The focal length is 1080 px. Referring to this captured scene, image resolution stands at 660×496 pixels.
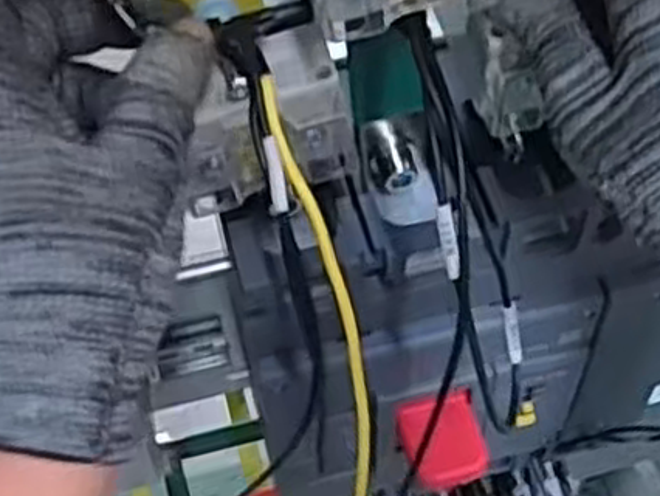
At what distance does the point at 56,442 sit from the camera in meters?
0.28

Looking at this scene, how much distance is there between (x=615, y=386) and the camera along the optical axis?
562 millimetres

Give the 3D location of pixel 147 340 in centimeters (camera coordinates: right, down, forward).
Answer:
(-4.9, 2.5, 29.2)

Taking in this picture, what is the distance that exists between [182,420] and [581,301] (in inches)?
14.35

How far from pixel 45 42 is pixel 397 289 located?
167 millimetres

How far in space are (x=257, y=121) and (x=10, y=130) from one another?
85mm

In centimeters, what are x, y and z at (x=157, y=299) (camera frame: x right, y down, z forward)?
(-4.7, 1.4, 29.2)

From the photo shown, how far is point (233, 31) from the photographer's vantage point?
1.102ft

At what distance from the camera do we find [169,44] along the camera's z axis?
0.32 m

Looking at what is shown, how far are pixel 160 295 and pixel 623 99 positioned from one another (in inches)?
5.50

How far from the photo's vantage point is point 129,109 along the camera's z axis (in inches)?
12.19

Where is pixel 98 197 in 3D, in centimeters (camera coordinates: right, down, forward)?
(-6.1, -1.3, 28.6)

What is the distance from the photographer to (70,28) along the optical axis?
33.1 cm

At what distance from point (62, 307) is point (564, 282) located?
0.24m

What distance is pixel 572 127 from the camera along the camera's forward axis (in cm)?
31.5

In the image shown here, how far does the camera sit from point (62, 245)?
0.918 feet

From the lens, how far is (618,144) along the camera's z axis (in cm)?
30.6
